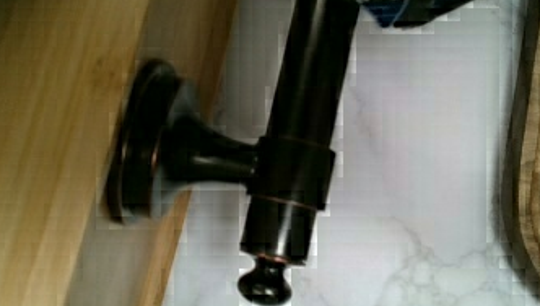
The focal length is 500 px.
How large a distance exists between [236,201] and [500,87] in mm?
143

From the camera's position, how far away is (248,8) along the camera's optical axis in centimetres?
25.3

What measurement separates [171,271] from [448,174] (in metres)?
0.140

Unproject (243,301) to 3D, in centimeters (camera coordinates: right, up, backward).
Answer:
(-1.2, -6.9, -23.4)

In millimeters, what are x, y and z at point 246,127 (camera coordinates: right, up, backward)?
(-11, 12, -245)

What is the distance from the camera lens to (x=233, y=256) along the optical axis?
0.779 ft

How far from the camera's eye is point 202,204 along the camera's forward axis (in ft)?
0.790

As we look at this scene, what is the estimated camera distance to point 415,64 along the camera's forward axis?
25.1cm

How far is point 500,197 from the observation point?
24.0 cm

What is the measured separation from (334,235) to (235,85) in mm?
88

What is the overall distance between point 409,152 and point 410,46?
54 millimetres

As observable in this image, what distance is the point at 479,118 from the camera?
24.6 centimetres

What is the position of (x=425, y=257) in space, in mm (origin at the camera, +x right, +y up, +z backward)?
(74, -50, -237)

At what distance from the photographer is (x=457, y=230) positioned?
0.239 meters

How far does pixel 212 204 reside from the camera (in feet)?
0.789

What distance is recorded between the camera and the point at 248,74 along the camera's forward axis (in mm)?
249

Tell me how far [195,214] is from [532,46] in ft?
0.597

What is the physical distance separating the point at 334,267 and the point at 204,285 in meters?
0.061
